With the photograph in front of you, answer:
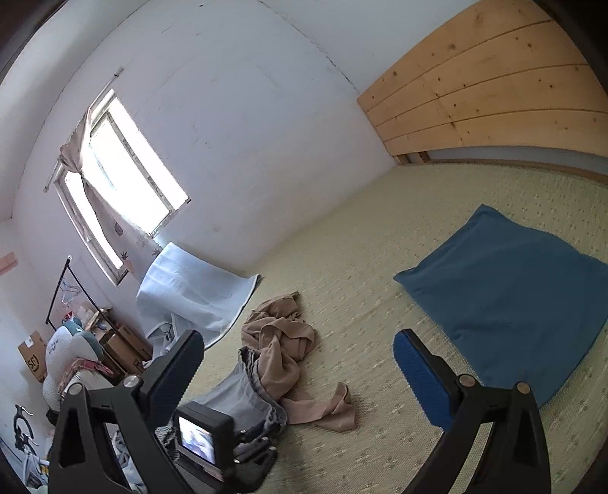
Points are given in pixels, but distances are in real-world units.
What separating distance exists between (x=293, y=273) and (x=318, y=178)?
62.0cm

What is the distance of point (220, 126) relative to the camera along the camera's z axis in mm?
1091

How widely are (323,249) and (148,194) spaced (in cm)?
121.4

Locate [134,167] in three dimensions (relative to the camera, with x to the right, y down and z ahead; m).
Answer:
(-1.118, -0.641, 1.179)

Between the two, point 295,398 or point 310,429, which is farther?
point 295,398

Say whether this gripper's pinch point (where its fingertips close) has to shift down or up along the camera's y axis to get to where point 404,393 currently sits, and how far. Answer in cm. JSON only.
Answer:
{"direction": "down", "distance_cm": 14.4}

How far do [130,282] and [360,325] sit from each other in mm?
1639

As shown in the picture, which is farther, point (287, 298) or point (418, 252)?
point (287, 298)

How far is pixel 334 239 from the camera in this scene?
0.91 meters

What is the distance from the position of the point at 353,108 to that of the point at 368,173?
0.41 metres

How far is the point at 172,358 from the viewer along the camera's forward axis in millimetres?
82

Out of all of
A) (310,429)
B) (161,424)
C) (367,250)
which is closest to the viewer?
(161,424)

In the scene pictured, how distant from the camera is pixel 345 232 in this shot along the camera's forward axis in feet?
2.94

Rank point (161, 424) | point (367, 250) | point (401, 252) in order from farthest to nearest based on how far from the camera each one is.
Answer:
point (367, 250) > point (401, 252) > point (161, 424)

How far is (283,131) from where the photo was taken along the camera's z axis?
1132mm

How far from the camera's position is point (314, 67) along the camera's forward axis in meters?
1.00

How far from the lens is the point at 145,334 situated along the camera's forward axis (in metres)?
1.10

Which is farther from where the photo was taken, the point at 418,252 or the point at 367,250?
the point at 367,250

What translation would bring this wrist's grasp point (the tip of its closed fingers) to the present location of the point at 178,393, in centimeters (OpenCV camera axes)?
(-5.3, 1.8, -5.2)

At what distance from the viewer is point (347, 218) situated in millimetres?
1016

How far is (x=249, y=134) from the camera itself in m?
1.12

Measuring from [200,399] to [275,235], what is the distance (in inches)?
37.67

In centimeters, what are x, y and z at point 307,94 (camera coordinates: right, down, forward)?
(3.9, -95.0, 106.4)

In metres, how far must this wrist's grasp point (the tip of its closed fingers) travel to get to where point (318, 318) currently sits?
0.44

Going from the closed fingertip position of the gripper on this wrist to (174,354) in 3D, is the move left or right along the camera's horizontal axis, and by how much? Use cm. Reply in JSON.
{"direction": "left", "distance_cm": 5.6}

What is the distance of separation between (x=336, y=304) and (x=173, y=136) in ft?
4.25

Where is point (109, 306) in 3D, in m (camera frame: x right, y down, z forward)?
(-1.563, 0.352, 1.413)
